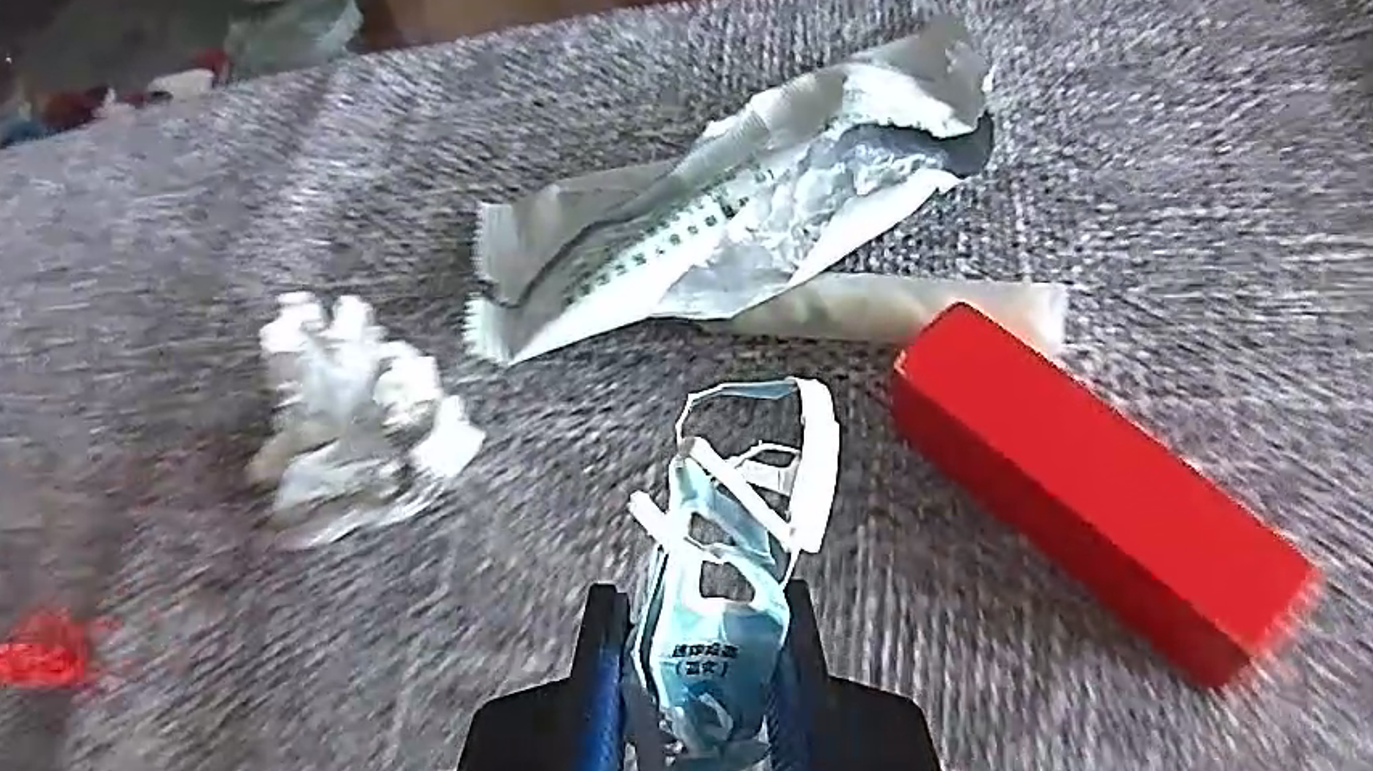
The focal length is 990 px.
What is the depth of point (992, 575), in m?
0.161
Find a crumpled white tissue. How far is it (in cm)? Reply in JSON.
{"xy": [360, 423], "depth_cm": 17.8}
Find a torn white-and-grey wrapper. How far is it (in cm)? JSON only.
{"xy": [738, 214], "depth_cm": 17.8}
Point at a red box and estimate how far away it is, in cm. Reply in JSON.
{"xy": [1108, 511], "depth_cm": 14.1}
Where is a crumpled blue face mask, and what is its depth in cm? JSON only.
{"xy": [714, 640], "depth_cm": 11.3}
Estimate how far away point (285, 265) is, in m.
0.249
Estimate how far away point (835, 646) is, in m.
0.161
